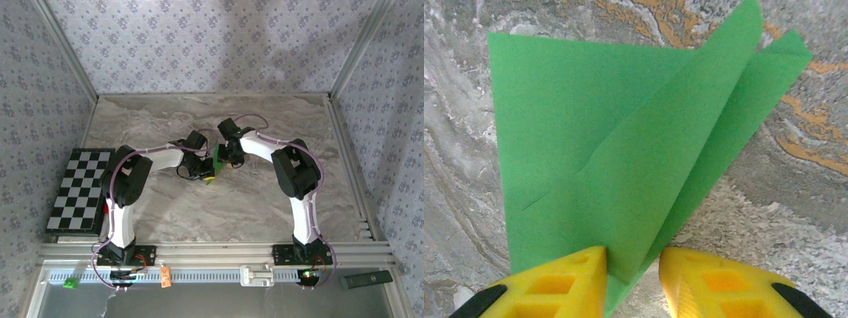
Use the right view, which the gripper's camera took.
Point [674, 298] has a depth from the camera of 83 millimeters.
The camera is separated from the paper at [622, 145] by 82 millimeters.
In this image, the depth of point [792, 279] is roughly 81 millimeters.
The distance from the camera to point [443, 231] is 118 millimeters.
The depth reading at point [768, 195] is 76 millimeters.
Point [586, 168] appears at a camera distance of 89 millimeters.
